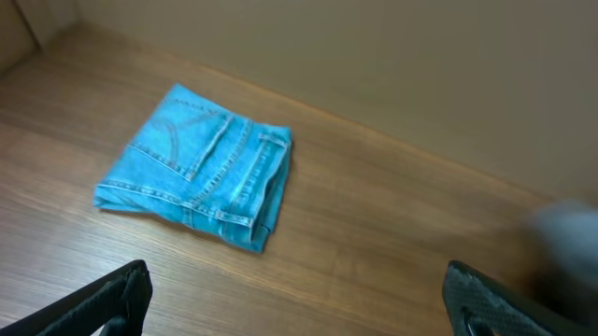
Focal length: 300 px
Query: What's the folded light-blue denim shorts near x=201, y=168's width (inches)? Answer in JSON.
Result: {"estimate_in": 9.6}
Query: distance from camera to the grey shorts near x=560, y=252 (inches)? Answer in JSON.
Result: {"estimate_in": 23.3}
